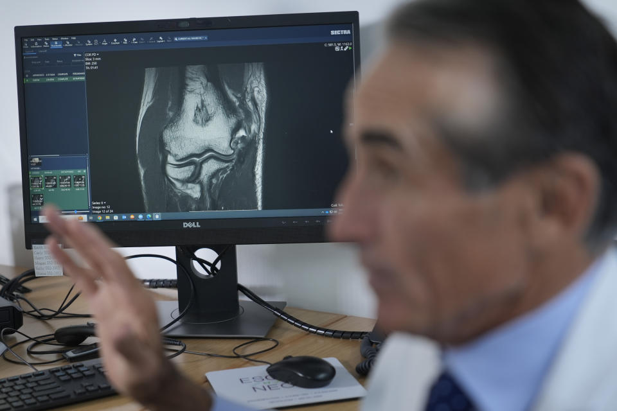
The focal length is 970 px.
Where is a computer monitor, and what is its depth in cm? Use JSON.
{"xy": [189, 140], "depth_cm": 154.6}
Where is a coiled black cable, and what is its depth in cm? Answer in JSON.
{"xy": [299, 322], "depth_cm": 155.8}
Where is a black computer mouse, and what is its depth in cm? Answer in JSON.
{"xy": [303, 371], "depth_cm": 133.0}
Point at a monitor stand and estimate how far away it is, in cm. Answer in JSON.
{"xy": [214, 302], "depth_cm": 161.5}
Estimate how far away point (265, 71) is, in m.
1.53
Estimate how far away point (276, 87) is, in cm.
152.9
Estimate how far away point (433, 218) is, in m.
0.94
